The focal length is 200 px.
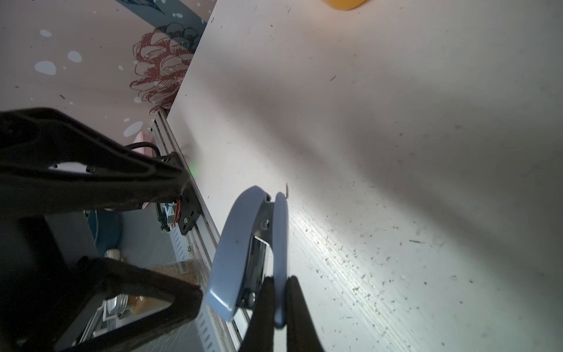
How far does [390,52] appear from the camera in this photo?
207 mm

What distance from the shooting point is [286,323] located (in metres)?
0.076

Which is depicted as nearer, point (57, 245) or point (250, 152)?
point (57, 245)

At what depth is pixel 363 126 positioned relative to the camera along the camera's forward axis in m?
0.213

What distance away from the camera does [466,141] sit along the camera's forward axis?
15.9 cm

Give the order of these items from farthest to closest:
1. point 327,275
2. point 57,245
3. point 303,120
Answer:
point 303,120
point 327,275
point 57,245

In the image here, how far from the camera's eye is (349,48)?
23.7cm

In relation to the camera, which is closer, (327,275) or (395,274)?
(395,274)

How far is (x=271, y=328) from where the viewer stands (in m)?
0.064

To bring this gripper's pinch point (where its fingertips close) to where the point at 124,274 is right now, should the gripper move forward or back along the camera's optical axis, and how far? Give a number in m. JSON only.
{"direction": "forward", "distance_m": 0.026}

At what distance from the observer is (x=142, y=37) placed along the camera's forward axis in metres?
0.503

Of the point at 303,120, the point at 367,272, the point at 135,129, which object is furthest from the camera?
the point at 135,129

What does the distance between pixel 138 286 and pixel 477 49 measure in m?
0.298

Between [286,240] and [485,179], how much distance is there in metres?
0.164

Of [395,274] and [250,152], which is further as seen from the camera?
[250,152]

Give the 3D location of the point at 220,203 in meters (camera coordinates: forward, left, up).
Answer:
(0.351, 0.107, -0.051)

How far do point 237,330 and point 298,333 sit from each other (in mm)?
276

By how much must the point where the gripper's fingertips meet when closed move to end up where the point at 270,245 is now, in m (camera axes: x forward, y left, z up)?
(0.002, 0.004, 0.018)

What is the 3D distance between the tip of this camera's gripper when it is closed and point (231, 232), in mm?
33

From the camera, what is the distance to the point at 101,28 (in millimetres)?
455

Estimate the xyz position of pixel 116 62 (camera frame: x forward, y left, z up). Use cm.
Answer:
(50.3, 41.8, 26.4)

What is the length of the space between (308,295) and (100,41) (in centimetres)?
66.8

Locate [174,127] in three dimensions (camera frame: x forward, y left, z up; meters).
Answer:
(0.530, 0.284, 0.113)

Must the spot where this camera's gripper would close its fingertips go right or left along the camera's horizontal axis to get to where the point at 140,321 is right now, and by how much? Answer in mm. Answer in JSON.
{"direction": "left", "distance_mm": 68}

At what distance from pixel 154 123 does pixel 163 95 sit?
0.087 m

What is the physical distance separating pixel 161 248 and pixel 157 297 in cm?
41.0

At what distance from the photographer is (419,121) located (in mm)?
182
